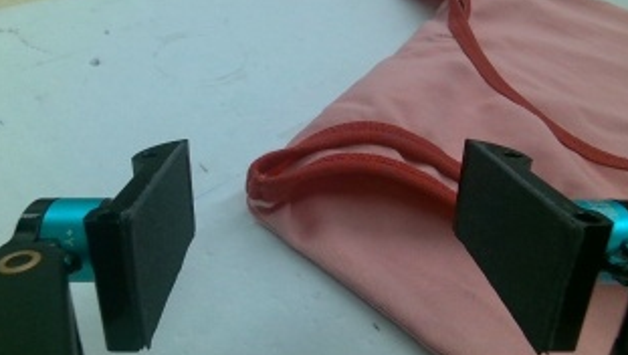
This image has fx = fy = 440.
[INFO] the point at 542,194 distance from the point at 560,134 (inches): 5
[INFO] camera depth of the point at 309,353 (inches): 5
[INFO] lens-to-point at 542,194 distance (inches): 3
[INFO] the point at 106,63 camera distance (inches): 9
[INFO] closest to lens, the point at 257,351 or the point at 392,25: point at 257,351
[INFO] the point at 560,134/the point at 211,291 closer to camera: point at 211,291
